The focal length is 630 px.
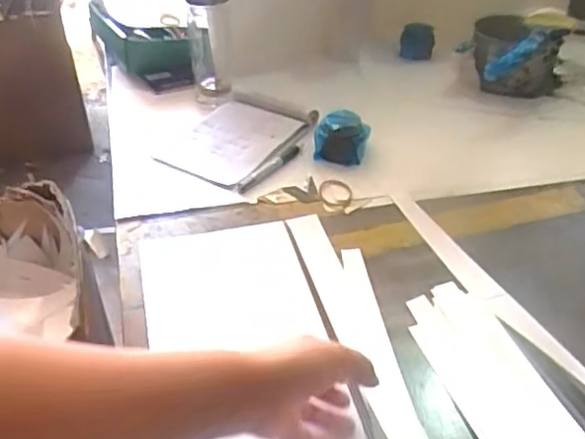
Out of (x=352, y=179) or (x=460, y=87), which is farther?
(x=460, y=87)

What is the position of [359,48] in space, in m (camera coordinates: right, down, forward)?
(0.131, -0.336, 1.239)

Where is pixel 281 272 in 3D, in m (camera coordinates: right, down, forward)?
(-0.014, 0.064, 0.768)

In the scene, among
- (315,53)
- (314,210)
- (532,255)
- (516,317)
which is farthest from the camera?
(315,53)

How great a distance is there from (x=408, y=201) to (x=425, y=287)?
0.173 m

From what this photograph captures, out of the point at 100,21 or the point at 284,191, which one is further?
the point at 100,21

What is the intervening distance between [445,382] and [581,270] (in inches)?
8.73

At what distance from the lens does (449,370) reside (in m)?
0.553

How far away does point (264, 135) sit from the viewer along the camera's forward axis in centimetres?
92.0

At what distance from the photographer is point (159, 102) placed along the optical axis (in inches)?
43.57

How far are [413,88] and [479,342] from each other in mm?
643

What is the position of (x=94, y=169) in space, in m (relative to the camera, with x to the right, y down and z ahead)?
(-0.836, -0.211, 2.693)

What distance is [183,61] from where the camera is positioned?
1.148 m

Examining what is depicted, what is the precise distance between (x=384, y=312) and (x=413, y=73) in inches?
24.89

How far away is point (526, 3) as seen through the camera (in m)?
1.271

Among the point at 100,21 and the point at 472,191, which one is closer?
the point at 472,191

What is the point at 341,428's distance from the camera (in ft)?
1.673

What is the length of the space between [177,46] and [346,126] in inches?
16.67

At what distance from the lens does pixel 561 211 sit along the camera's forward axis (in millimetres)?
745

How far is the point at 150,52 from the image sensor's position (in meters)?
1.156

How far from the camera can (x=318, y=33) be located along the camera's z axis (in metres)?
1.214

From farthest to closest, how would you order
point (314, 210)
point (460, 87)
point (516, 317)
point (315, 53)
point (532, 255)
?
point (315, 53) → point (460, 87) → point (314, 210) → point (532, 255) → point (516, 317)

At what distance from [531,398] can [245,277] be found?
373mm
